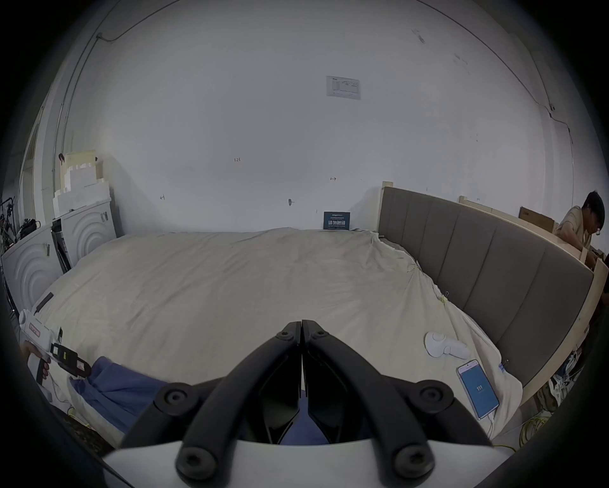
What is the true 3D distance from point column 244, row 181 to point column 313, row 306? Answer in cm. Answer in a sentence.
As the crow flies, point column 244, row 181 to point column 313, row 306 is 92.7 cm.
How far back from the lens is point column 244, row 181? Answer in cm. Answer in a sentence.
Point column 244, row 181 is at a depth of 107.6 cm.
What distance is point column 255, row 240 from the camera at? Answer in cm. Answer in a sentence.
The depth of point column 255, row 240 is 95.8 cm.
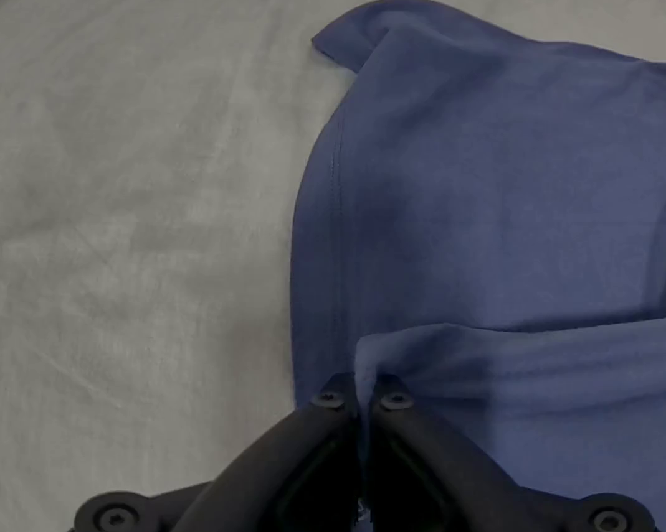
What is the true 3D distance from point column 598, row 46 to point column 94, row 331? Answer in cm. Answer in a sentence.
As the crow flies, point column 598, row 46 to point column 94, row 331 is 41.1 cm.
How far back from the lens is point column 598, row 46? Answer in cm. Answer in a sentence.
Point column 598, row 46 is at a depth of 21.2 cm.
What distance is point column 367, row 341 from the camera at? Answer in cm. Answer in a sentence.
The depth of point column 367, row 341 is 11.8 cm.
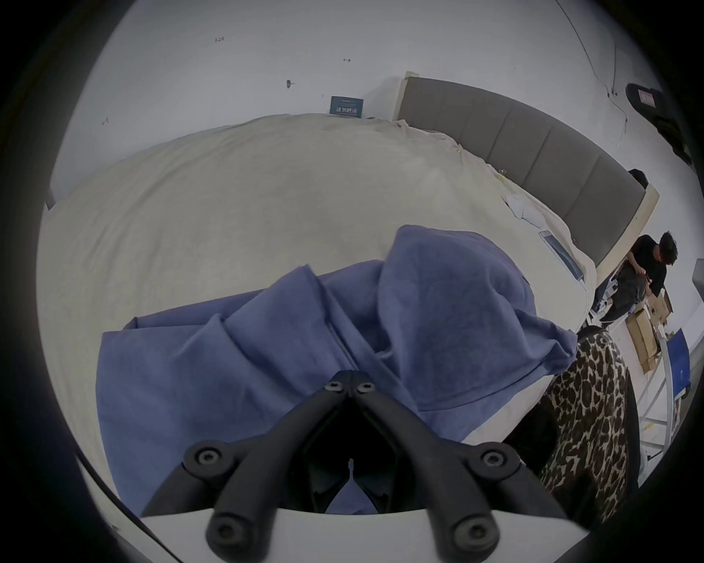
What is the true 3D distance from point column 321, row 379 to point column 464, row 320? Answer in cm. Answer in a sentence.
As the crow flies, point column 321, row 379 to point column 464, row 320 is 10.6 cm.
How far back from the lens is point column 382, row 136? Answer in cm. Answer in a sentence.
Point column 382, row 136 is at a depth of 53.5 cm.
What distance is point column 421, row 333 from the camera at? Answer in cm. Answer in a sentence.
The depth of point column 421, row 333 is 13.7 cm.
